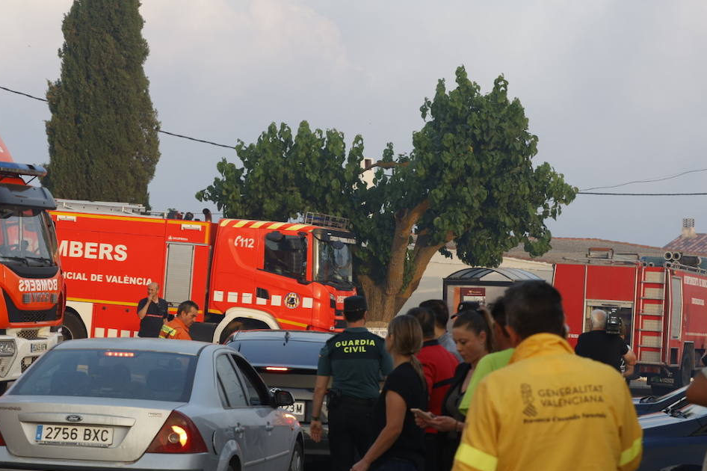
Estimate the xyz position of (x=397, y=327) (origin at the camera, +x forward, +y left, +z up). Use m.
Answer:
(6.60, -0.24, -0.50)

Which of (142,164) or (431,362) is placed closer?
(431,362)

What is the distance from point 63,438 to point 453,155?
3251cm

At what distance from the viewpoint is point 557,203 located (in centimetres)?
4142

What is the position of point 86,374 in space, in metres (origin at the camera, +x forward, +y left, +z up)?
(8.29, 1.83, -0.95)

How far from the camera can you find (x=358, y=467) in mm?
6411

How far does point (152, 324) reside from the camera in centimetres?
1866

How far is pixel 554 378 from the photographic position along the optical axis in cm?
379

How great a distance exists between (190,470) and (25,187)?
11637mm

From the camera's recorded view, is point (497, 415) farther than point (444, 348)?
No

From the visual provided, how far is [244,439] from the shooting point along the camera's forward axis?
8.73 meters

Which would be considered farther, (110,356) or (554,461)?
(110,356)

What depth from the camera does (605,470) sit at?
3814 millimetres

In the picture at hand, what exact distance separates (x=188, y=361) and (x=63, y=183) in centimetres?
3867

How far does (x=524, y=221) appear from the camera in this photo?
40911 mm

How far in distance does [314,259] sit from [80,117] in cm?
2308

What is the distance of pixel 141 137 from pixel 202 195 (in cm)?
429

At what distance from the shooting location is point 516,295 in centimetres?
409

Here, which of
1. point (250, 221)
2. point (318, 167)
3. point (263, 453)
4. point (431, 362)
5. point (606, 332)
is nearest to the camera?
point (431, 362)

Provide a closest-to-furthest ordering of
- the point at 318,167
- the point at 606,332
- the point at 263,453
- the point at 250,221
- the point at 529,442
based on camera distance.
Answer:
the point at 529,442 < the point at 263,453 < the point at 606,332 < the point at 250,221 < the point at 318,167

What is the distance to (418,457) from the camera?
6.39 m

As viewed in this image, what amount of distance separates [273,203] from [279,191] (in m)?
0.51

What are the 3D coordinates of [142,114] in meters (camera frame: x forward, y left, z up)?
(46.75, 8.12, 4.67)
